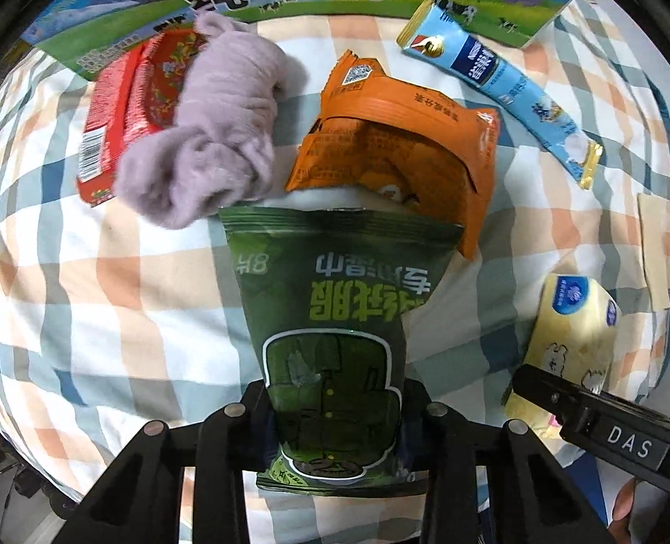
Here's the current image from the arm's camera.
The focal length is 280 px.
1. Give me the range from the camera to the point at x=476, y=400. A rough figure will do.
14 centimeters.
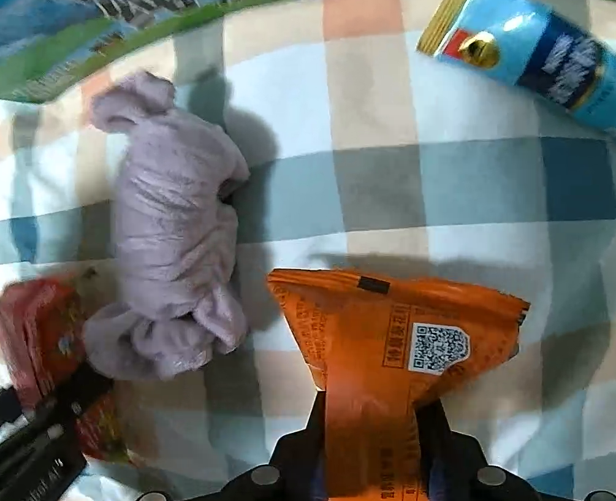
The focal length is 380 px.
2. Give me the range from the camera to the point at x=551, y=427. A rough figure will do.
12 centimeters.
